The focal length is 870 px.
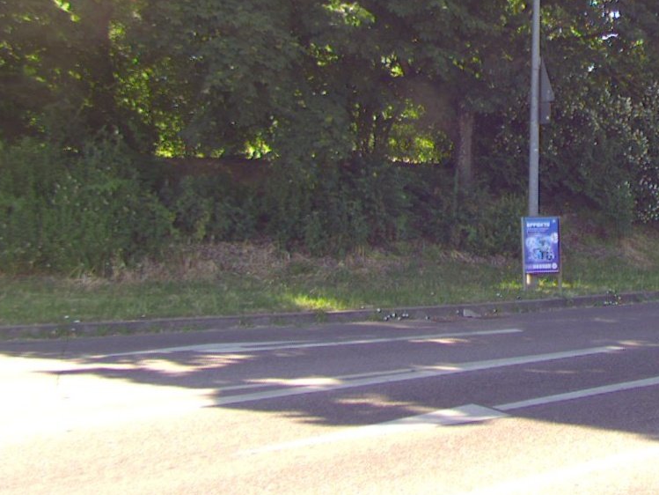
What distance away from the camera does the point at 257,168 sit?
17.9m

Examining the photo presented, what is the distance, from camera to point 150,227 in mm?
14179

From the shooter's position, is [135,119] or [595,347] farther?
[135,119]

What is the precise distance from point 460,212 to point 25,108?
8342mm

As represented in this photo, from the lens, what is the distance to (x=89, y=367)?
8663mm

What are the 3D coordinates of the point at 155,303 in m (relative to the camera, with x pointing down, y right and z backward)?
(0.68, -2.16, -11.87)

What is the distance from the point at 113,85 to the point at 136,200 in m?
4.08

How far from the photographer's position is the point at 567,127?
64.9 feet

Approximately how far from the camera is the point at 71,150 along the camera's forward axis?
16.2m

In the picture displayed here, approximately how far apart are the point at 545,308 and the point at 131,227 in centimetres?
638

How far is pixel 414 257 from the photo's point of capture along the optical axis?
15699 mm

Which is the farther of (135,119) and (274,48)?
(135,119)

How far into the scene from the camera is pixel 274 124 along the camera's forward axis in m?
15.6

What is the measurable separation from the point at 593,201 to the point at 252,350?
12.6 meters

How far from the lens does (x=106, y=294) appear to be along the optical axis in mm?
12678

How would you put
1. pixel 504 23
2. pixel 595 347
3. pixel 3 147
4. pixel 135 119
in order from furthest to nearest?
pixel 135 119, pixel 3 147, pixel 504 23, pixel 595 347

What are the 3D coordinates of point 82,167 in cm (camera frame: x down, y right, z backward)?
(-125, -387, -1501)

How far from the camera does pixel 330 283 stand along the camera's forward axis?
13963mm

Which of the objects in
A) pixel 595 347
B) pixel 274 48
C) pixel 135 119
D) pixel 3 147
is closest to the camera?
pixel 595 347

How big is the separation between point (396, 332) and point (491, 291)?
3.11 m

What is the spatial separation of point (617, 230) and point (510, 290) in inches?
240

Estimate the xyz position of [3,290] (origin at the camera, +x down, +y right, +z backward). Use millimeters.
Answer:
(523, -4251, -12752)

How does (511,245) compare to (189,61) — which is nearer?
(189,61)
